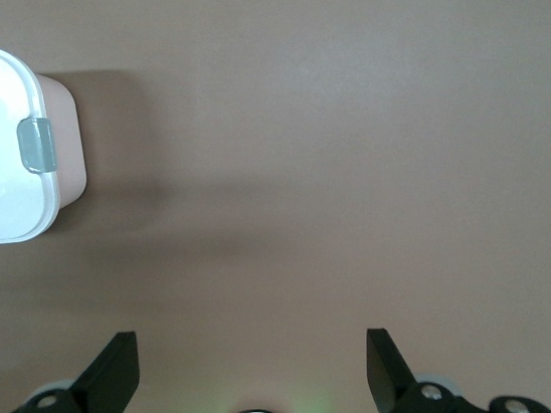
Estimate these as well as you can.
the surface at (525,41) distance from viewpoint: 22 inches
the surface at (453,128) observed depth: 24 inches
the surface at (190,350) distance to camera: 27 inches
the surface at (405,242) depth (from camera): 25 inches
lens-to-surface at (161,392) distance: 28 inches
the surface at (194,193) depth value: 25 inches
distance from camera to the surface at (99,79): 23 inches
